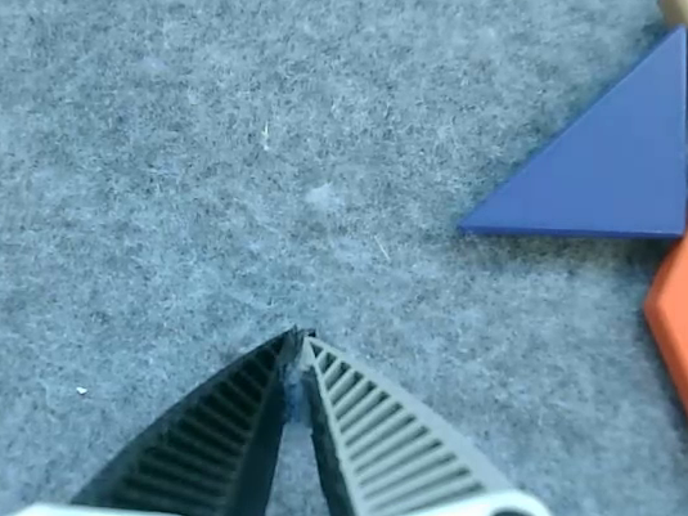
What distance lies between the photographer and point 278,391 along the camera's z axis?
0.115 meters

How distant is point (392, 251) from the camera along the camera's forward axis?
0.463 feet

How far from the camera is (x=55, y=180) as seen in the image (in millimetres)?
157

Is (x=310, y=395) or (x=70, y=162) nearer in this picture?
(x=310, y=395)

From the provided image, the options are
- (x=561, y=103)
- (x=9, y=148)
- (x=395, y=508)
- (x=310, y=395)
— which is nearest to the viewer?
(x=395, y=508)

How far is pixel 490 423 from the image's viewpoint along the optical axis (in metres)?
0.132

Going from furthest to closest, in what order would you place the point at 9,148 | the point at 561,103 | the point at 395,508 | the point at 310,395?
the point at 9,148 > the point at 561,103 > the point at 310,395 > the point at 395,508

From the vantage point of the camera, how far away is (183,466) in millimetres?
91

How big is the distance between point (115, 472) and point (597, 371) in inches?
4.00

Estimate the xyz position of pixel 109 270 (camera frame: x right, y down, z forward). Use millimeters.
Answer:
(-61, 3, 151)

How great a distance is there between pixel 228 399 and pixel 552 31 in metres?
0.114

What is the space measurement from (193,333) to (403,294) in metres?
0.053

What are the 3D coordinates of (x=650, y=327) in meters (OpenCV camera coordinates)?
(0.068, 0.015, 0.132)

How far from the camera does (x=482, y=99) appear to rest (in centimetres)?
14.3

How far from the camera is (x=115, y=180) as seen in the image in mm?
154

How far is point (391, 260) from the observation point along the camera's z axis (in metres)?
0.141

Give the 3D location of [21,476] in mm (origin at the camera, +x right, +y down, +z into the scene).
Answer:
(-83, 56, 147)

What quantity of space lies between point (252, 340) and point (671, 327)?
9.2 cm

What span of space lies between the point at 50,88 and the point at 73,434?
0.312 feet

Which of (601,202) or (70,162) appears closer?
(601,202)

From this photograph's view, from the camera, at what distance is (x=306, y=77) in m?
0.150

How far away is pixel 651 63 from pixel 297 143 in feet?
0.268

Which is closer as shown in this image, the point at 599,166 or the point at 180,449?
the point at 180,449
